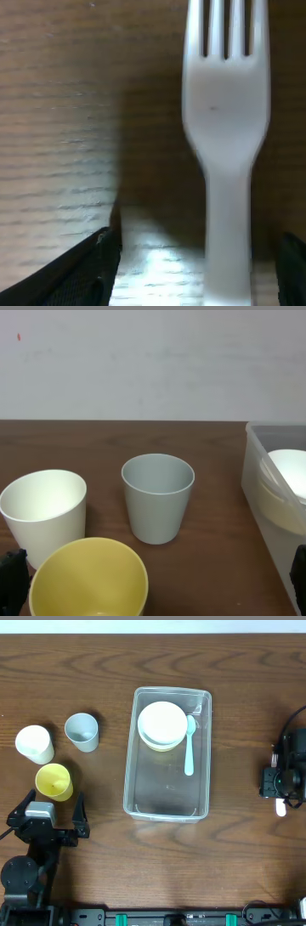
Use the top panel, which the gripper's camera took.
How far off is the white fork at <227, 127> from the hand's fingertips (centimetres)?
4.5 centimetres.
